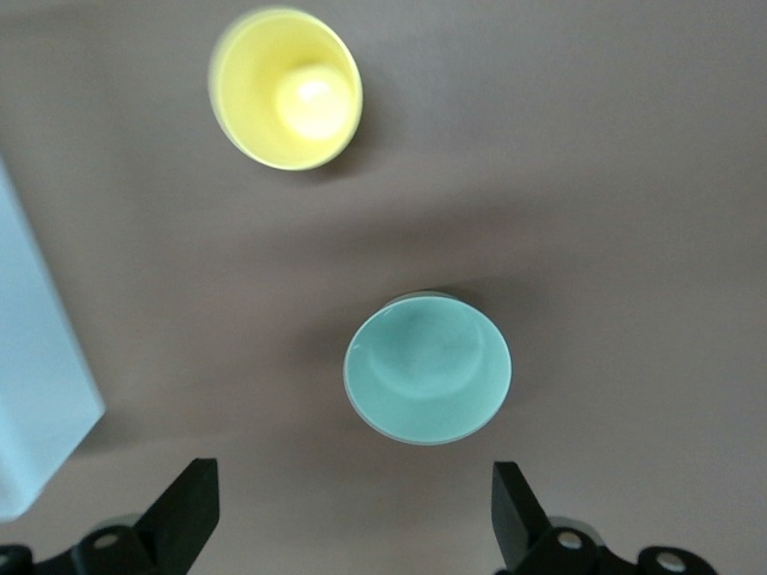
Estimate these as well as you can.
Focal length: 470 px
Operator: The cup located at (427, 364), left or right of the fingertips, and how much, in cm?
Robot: Right: 4.3 centimetres
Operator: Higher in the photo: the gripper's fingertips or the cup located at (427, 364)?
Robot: The cup located at (427, 364)
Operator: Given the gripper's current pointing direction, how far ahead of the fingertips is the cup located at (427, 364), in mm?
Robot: Around 219 millimetres
